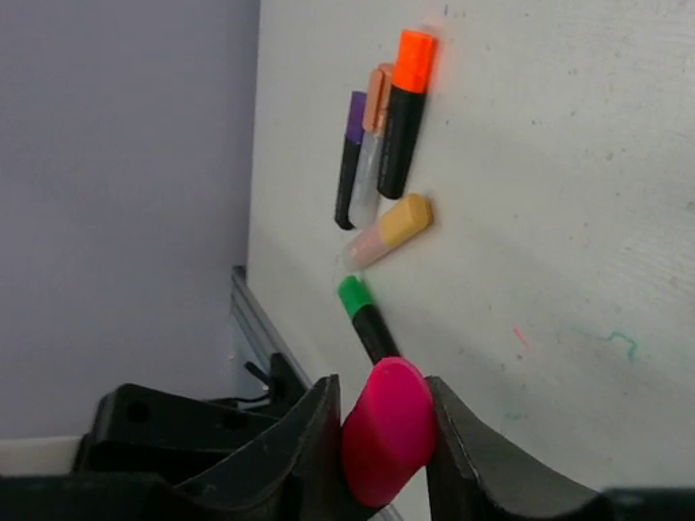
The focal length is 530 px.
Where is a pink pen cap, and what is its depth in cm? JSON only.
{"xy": [387, 432], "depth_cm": 12.1}
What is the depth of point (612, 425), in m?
0.234
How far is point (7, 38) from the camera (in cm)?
52.0
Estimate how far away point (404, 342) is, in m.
0.381
